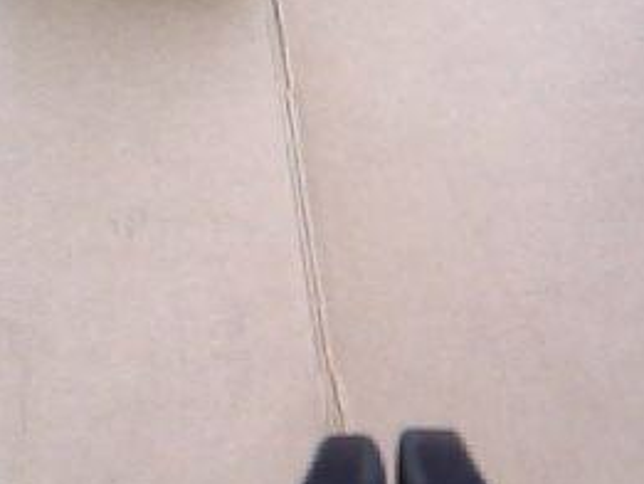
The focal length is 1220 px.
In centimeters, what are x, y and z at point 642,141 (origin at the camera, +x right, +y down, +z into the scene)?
(10.5, -3.3, 39.3)

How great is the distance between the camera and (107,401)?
30.3cm

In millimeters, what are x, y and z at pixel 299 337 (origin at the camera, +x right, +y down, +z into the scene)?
(-6, 26, 329)

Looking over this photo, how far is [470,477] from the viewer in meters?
0.102

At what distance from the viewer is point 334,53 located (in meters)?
0.433

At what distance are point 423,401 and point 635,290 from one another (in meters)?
0.074

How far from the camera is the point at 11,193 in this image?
347mm

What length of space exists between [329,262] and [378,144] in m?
0.058

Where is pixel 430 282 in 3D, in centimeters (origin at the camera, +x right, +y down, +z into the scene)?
(3.1, 1.2, 35.2)

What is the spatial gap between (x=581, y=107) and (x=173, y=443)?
189 mm

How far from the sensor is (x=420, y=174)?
386 millimetres

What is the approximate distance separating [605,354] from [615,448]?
0.031 m

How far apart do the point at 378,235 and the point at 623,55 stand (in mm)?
125

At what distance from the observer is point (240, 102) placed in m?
0.394

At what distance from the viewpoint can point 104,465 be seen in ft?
0.955

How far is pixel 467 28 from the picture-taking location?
442 mm

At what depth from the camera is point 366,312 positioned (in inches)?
13.54
